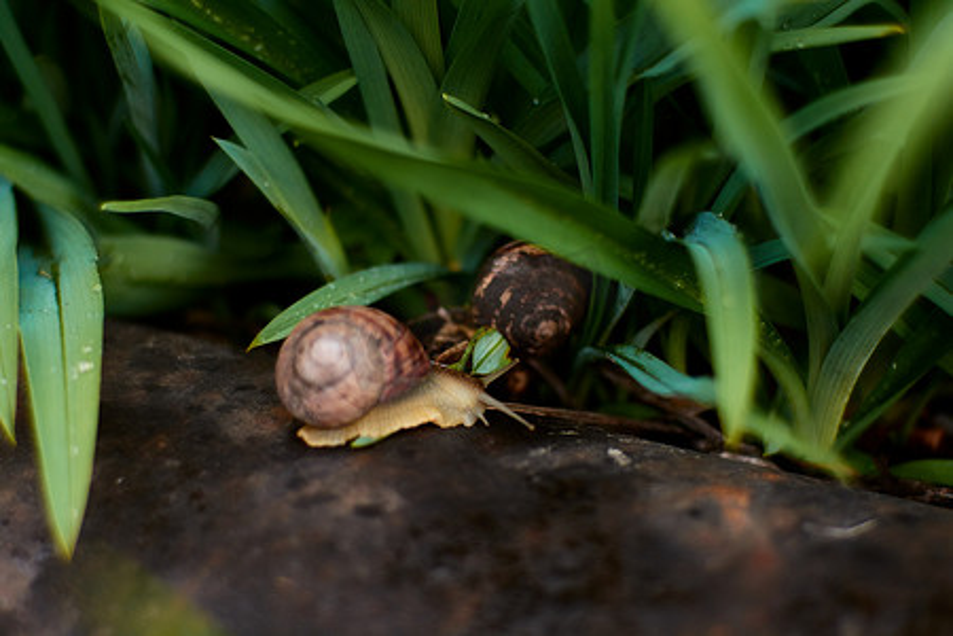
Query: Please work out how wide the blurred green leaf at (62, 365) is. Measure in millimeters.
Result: I'd say 16mm.
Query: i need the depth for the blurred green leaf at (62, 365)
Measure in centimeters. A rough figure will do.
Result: Its depth is about 29cm.
